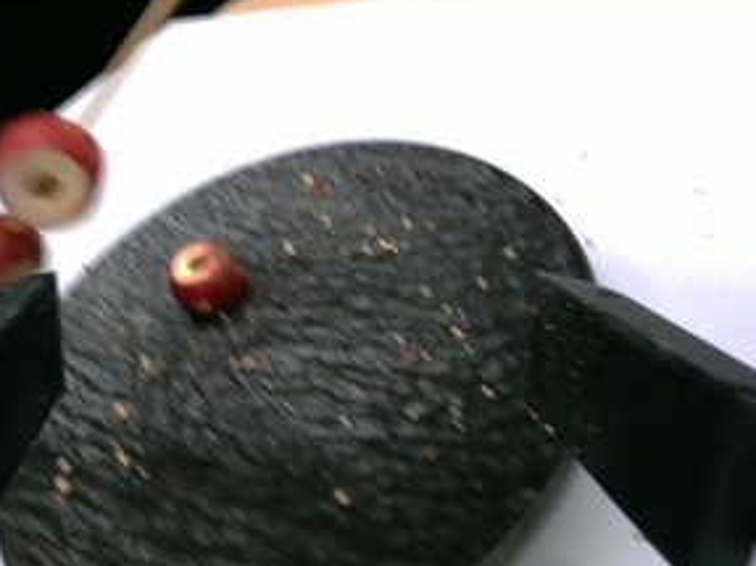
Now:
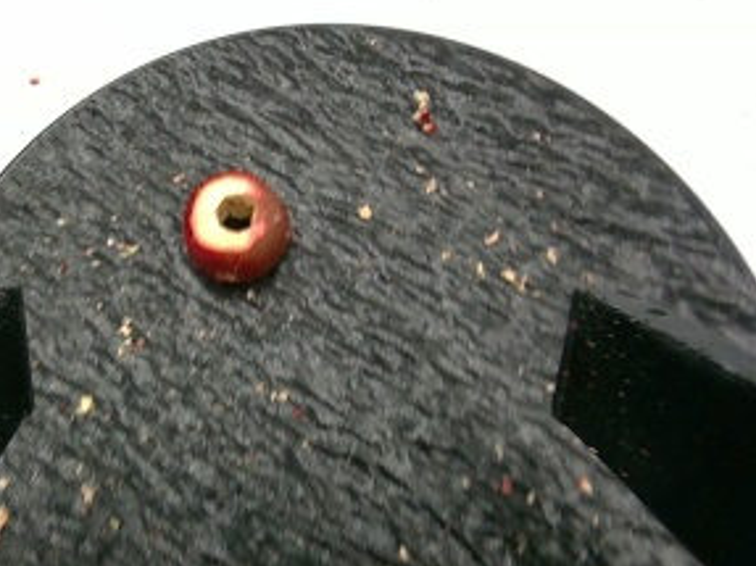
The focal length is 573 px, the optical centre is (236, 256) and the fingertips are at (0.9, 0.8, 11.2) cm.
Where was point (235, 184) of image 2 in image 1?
[197, 248]
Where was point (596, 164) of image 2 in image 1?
[419, 170]
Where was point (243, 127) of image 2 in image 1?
[207, 235]
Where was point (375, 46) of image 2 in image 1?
[276, 165]
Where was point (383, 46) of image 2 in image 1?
[281, 163]
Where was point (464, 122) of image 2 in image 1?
[338, 182]
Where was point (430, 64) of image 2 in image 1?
[310, 160]
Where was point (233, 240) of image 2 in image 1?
[198, 275]
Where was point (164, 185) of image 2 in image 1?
[164, 277]
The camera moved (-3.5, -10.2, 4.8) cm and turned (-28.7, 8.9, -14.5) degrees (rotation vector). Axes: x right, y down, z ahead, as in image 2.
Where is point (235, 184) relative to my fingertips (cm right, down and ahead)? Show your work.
In image 1: (197, 248)
Lens distortion: small
Corrected for the turn = (197, 248) rotated by (28.7, -8.9, 14.5) degrees = (137, -95)
Disparity in y = -95 - 184 = -279 px
Pixels from centre = -95 - 256 = -351 px
Depth = (focal length * move down - pixels from centre * move ahead) / disparity = (573 * (-10.2) - (-351) * 4.8) / (-279) = (-5844.6 - (-1684.8)) / (-279) = -4159.8 / (-279) = 14.9 cm
Right of the camera = (x - centre x) * depth / focal length = (235 - 236) * 14.9 / 573 = 0.0 cm
Down from the camera = (y - centre y) * depth / focal length = (184 - 256) * 14.9 / 573 = -1.9 cm
From the fingertips = (right, down, depth) - fingertips = (0.0, -1.9, 14.9) - (0.9, 0.8, 11.2) = (-0.9, -2.7, 3.7) cm
Between the fingers? no
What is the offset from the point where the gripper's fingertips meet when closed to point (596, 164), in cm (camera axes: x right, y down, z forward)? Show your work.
In image 1: (419, 170)
Lens distortion: small
Corrected for the turn = (419, 170) rotated by (28.7, -8.9, 14.5) degrees = (410, -112)
Disparity in y = -112 - 164 = -276 px
Pixels from centre = -112 - 256 = -368 px
Depth = (focal length * move down - pixels from centre * move ahead) / disparity = (573 * (-10.2) - (-368) * 4.8) / (-276) = (-5844.6 - (-1766.4)) / (-276) = -4078.2 / (-276) = 14.8 cm
Right of the camera = (x - centre x) * depth / focal length = (596 - 236) * 14.8 / 573 = 9.3 cm
Down from the camera = (y - centre y) * depth / focal length = (164 - 256) * 14.8 / 573 = -2.4 cm
From the fingertips = (right, down, depth) - fingertips = (9.3, -2.4, 14.8) - (0.9, 0.8, 11.2) = (8.4, -3.2, 3.6) cm
Between the fingers? no
